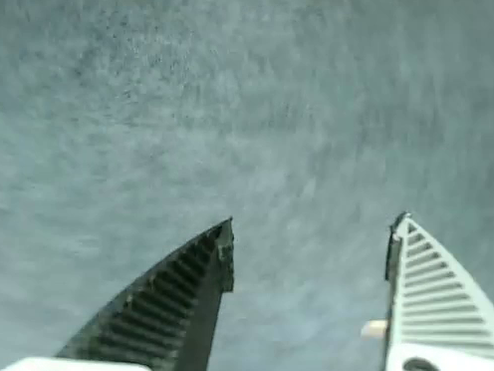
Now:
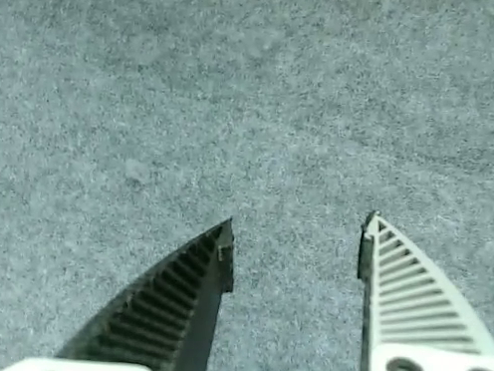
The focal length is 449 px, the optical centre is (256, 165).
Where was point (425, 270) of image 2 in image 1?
on the gripper
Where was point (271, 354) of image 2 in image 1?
hidden
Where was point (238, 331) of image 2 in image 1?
hidden
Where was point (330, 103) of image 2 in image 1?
[154, 95]
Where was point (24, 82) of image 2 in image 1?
out of view
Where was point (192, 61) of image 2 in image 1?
[15, 78]
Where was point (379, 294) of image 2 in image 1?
on the gripper
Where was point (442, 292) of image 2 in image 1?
on the gripper
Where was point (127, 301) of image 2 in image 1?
on the gripper
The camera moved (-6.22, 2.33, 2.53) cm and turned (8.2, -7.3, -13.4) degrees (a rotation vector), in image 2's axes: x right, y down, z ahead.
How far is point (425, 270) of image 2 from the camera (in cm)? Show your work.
Match in image 1: it moves with the camera, so can't triangulate
Depth by eye ~ 9.9 cm
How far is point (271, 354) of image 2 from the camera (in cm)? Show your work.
Match in image 1: hidden, so can't triangulate
Depth by eye ~ 24.9 cm
